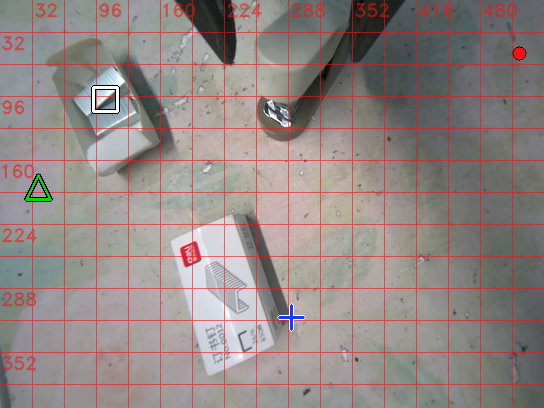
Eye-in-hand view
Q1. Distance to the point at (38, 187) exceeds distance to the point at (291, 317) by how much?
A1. Just about 0.021 m.

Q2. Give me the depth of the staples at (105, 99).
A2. Looks like 0.130 m.

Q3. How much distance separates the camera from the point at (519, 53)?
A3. I'd say 0.115 m.

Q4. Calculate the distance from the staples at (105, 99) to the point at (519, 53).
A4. ~0.238 m

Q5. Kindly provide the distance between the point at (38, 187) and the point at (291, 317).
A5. Roughly 0.150 m in a straight line.

